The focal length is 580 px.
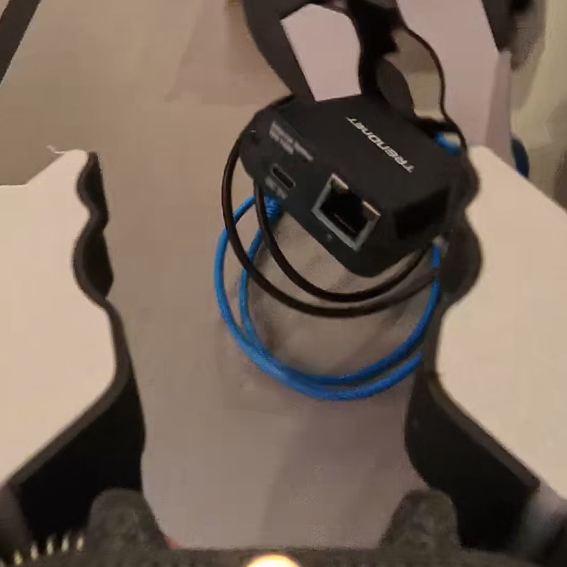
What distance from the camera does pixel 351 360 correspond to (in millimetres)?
368

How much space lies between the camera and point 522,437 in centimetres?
6.9

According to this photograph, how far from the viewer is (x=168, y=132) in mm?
477

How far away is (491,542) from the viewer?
7.4 cm

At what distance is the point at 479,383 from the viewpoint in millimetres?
75

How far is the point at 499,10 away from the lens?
0.170m

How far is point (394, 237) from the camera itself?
0.146 metres

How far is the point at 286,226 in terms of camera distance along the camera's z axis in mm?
408

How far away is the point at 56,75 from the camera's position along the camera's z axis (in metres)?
0.542
